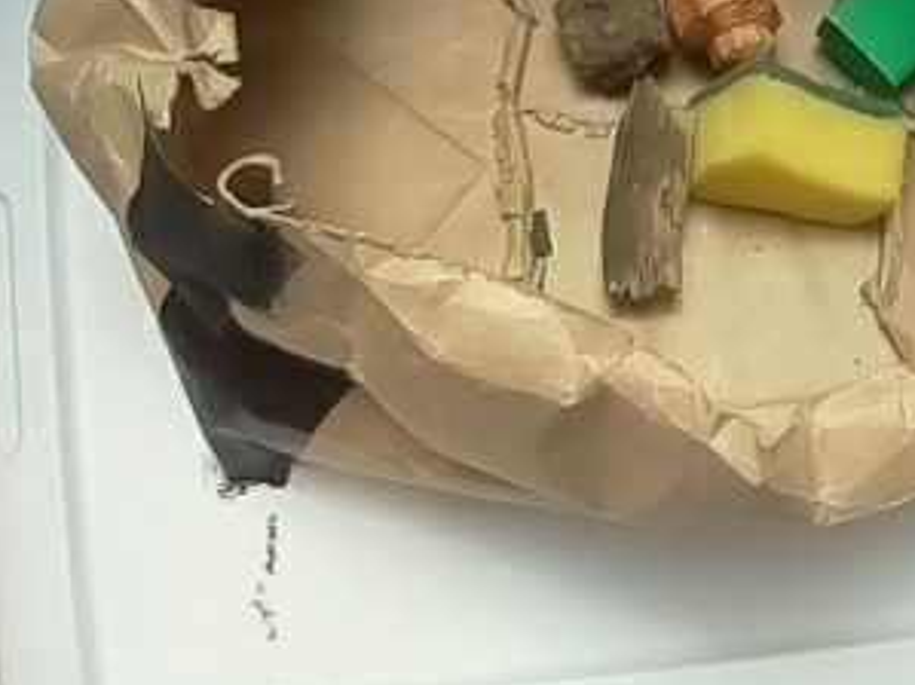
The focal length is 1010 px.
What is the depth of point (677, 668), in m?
0.28
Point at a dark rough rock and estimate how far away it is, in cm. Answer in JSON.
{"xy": [613, 10], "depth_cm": 28.8}
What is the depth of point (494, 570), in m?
0.28
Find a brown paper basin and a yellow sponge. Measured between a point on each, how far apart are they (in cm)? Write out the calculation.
Brown paper basin: pixel (93, 35), depth: about 20.2 cm
Yellow sponge: pixel (797, 151), depth: about 27.2 cm
Difference in the image plane: about 15.8 cm
Depth difference = 27.2 - 20.2 = 7.0 cm
Total distance = sqrt(difference in the image plane^2 + depth difference^2) = sqrt(15.8^2 + 7.0^2) = 17.3 cm
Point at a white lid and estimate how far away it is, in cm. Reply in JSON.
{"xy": [601, 631], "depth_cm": 28.1}
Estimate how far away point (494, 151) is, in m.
0.30
